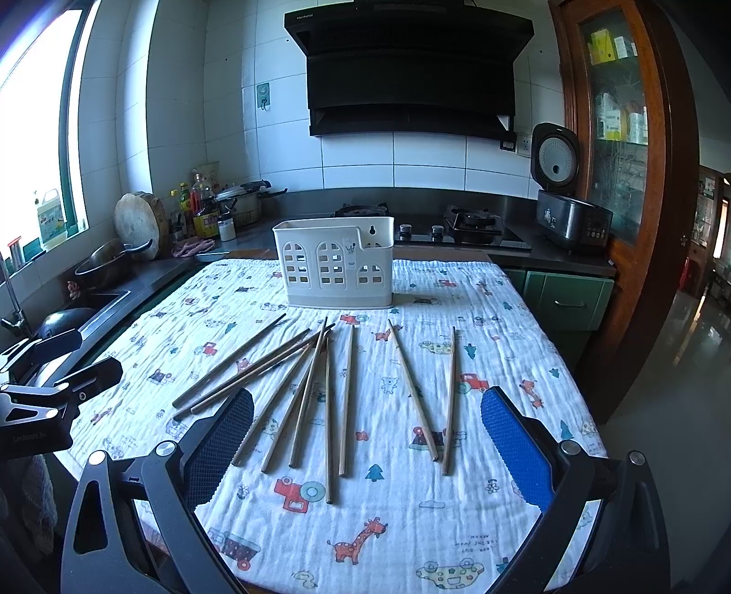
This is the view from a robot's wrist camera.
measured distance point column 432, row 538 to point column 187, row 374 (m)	0.36
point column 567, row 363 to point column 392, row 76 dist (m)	1.36
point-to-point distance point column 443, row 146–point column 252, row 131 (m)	0.91
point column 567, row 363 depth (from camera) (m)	0.91
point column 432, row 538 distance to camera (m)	0.16
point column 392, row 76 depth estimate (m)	0.84
